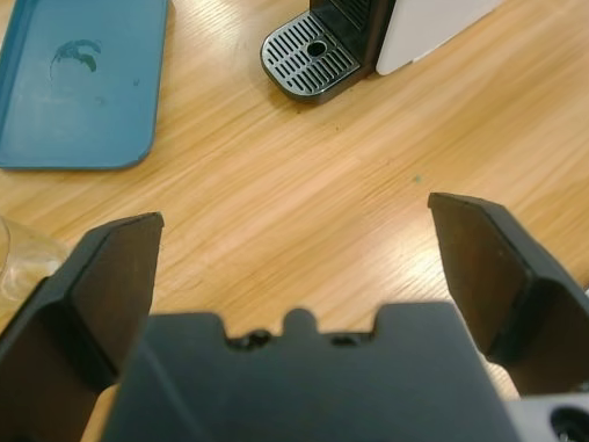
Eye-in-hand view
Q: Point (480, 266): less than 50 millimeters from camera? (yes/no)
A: no
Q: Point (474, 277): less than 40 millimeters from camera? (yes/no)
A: no
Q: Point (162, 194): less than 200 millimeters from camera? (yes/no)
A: no
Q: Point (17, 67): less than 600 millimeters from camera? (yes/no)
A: yes
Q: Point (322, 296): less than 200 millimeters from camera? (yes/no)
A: no
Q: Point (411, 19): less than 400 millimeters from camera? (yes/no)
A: yes
